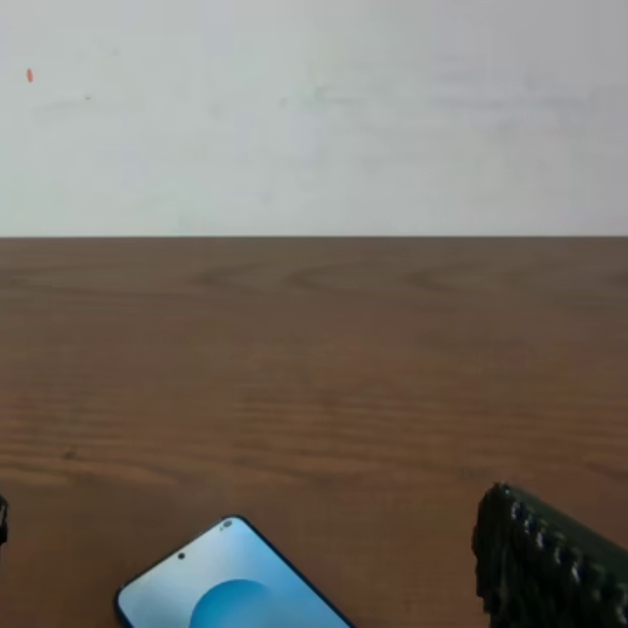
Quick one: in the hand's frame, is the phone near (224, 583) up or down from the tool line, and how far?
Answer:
Down by 15.3 cm
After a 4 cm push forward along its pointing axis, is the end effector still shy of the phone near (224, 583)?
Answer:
Yes
